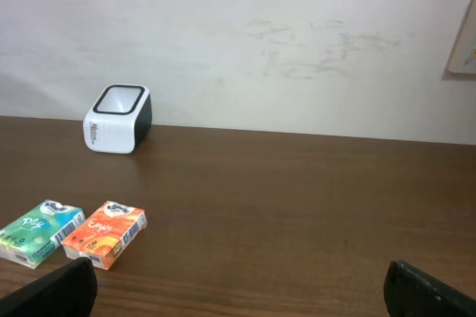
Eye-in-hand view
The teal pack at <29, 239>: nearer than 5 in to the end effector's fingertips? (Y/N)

N

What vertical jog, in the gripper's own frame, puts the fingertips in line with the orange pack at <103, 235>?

4.7 in down

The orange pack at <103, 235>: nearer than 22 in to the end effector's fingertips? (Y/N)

Y

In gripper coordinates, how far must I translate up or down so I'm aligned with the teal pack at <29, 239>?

4.8 in down

